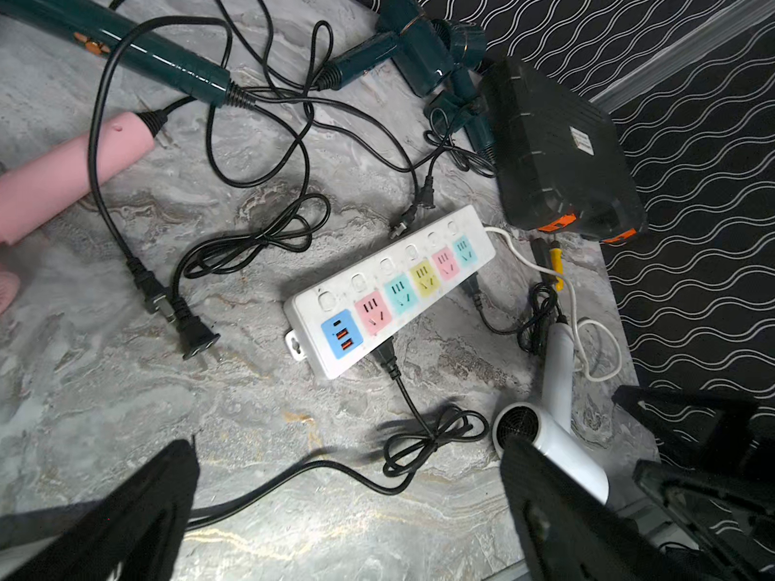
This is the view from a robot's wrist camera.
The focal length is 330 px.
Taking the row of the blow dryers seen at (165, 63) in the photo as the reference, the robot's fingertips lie below it.
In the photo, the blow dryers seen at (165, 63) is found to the left of the gripper.
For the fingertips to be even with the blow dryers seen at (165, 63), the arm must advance 25.7 cm.
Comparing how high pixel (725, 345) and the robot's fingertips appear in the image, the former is higher.
